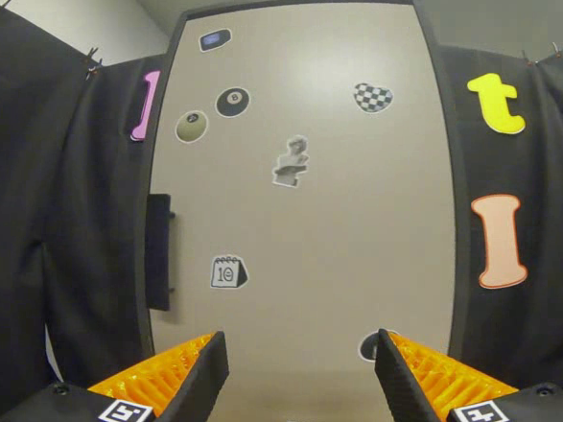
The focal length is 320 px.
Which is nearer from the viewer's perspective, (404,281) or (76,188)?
(404,281)

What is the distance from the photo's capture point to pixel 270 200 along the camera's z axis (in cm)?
33.0

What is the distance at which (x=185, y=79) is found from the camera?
0.371m

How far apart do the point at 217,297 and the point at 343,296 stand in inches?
5.47

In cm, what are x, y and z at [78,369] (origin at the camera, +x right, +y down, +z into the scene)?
(-75.4, 64.4, 78.9)

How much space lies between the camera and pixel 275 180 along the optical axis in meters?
0.331

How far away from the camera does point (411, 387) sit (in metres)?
0.089

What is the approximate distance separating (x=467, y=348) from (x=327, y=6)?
1086 mm

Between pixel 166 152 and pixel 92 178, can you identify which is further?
pixel 92 178

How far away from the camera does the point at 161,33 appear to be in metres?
2.115

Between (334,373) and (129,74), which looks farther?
(129,74)

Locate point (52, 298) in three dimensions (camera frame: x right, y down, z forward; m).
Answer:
(-0.822, 0.348, 0.825)

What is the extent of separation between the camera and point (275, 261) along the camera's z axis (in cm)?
32.1

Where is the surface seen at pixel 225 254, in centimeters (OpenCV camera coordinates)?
(-6.2, 5.4, 33.1)

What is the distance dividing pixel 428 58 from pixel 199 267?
0.405 m

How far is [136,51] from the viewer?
2.289m

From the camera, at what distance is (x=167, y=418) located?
72mm

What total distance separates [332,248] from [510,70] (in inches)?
45.84

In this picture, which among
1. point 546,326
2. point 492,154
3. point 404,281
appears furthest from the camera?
point 492,154

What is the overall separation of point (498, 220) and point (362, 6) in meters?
0.815

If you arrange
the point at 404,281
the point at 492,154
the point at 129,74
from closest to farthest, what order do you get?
the point at 404,281 → the point at 492,154 → the point at 129,74

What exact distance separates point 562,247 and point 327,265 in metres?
0.771

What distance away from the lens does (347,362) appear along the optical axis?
0.297 metres
